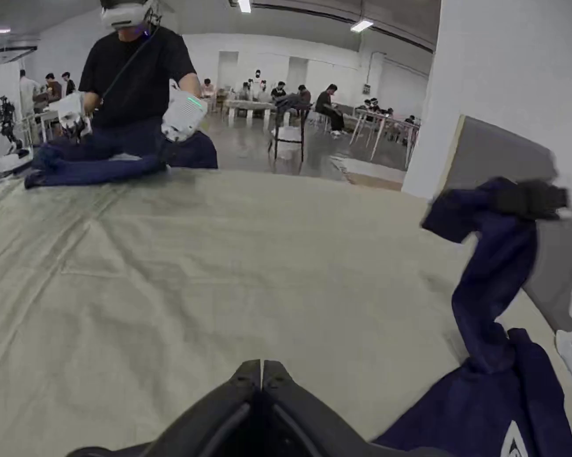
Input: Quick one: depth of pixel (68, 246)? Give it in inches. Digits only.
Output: 13.9
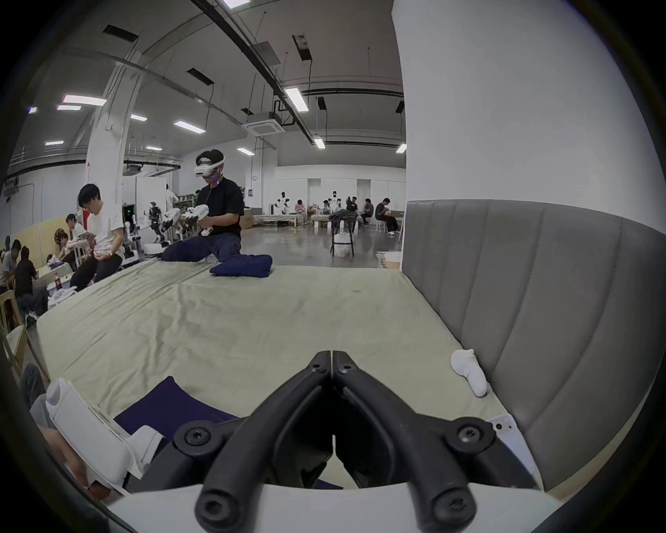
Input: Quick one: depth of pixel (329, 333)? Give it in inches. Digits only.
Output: 19.9
